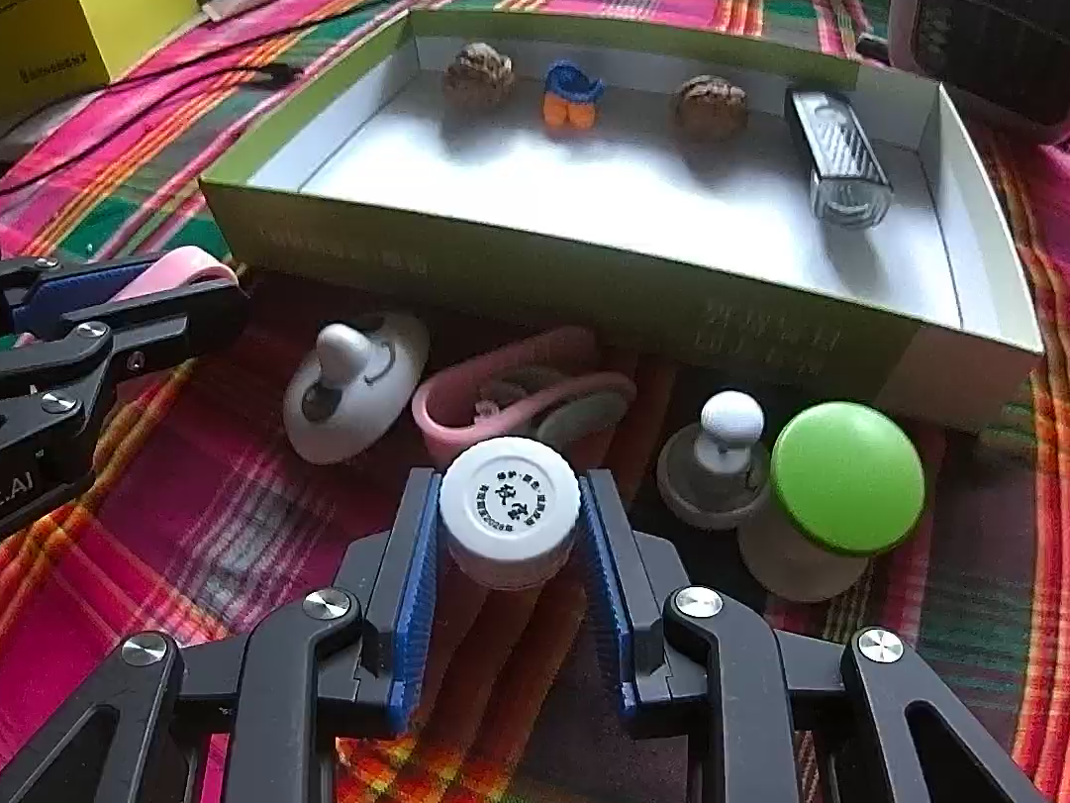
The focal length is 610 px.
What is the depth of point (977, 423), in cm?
12.3
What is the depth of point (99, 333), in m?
0.108
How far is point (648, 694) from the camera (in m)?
0.067
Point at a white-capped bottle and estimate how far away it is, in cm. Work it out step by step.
Location: (508, 508)
Endpoints: (510, 437), (510, 590)
Apparent span = 590 − 437 = 153 px
Physical span ≈ 3.0 cm
Distance from the camera = focal length × physical span ÷ apparent span = 610 × 3.0 ÷ 153 = 12.0 cm
